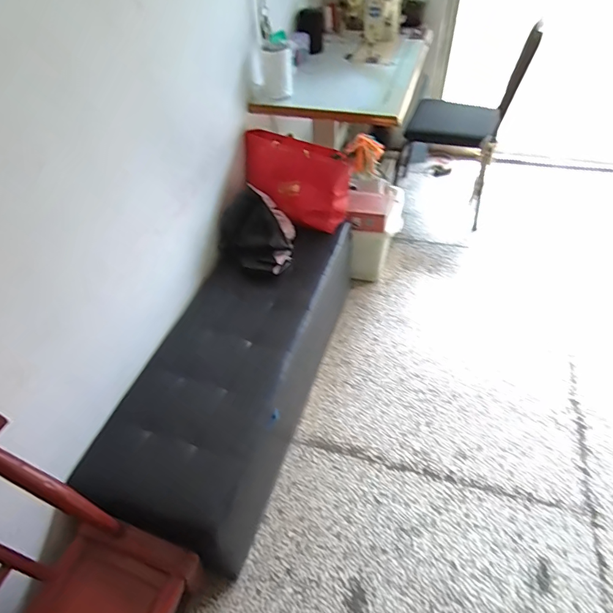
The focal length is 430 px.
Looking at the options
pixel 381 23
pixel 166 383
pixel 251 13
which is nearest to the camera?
pixel 166 383

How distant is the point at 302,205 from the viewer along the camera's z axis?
157.9 cm

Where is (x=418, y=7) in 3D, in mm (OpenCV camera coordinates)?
(603, -1613, 2322)

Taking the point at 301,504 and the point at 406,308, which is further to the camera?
the point at 406,308

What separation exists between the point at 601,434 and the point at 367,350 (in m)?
0.834

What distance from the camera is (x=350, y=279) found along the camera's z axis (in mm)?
1883

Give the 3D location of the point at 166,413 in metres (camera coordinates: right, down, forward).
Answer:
(-0.367, 0.279, 1.125)

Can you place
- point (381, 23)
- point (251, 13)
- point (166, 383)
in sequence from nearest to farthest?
point (166, 383)
point (251, 13)
point (381, 23)

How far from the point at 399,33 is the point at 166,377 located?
2.013 m

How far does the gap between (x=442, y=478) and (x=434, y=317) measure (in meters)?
0.704

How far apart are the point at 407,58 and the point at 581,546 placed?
1.932 metres

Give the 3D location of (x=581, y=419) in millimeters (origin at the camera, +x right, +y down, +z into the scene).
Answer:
(947, 391, 1482)

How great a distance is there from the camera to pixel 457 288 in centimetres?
200.3

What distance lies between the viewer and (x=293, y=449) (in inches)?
56.20

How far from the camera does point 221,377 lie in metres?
1.194

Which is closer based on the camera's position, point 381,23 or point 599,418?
point 599,418

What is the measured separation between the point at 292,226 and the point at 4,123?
0.964 metres

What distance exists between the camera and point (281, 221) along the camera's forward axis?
1.532 m

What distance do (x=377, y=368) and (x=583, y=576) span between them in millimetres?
845

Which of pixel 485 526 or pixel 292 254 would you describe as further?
pixel 292 254

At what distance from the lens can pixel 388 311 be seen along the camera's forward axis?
1.857 meters

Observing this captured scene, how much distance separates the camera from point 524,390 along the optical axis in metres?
1.577

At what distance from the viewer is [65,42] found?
0.926 metres
